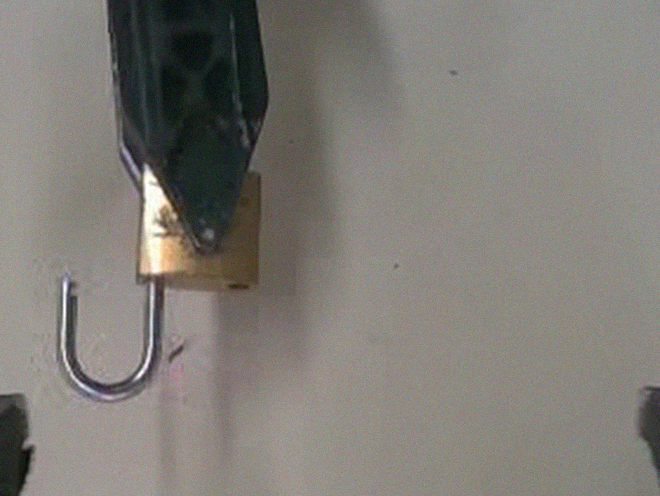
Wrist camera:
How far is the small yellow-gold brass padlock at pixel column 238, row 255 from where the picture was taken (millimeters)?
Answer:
170 millimetres
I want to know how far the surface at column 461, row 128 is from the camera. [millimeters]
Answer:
208 millimetres
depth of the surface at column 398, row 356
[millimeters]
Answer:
180 millimetres
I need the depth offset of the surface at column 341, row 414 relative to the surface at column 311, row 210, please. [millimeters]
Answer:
-36 millimetres
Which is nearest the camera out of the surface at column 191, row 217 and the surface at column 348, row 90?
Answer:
The surface at column 191, row 217
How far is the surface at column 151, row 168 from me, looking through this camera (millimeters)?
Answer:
158 millimetres
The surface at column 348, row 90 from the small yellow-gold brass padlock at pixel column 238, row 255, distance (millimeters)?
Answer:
77 millimetres
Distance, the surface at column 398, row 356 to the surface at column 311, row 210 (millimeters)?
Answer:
48 millimetres
